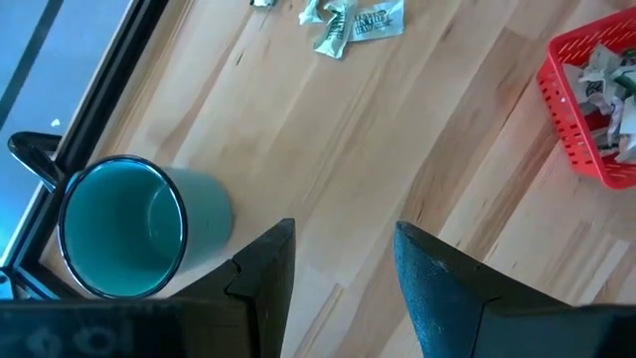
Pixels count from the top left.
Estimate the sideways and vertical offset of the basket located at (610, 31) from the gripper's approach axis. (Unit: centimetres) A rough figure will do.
Right by 20 cm, up by 8 cm.

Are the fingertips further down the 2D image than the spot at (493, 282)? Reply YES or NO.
NO.

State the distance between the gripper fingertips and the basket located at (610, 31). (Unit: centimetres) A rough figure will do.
27 cm.

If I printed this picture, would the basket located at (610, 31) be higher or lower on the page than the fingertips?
Higher.

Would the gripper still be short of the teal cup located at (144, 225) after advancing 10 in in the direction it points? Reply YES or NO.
NO.

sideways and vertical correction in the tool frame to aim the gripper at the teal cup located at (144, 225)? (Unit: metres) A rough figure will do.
Left by 0.19 m, down by 0.10 m.

